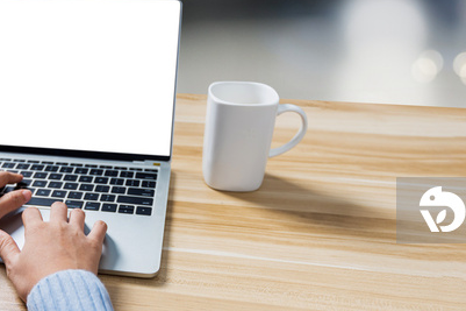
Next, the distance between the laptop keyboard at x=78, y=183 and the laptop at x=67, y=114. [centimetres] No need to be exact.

11 cm

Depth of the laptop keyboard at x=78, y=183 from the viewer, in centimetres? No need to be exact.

68 cm

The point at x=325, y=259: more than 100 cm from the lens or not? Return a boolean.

false

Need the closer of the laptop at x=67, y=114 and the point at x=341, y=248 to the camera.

the point at x=341, y=248

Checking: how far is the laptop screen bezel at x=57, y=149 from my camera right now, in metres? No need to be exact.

0.74 m

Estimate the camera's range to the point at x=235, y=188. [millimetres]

710 mm

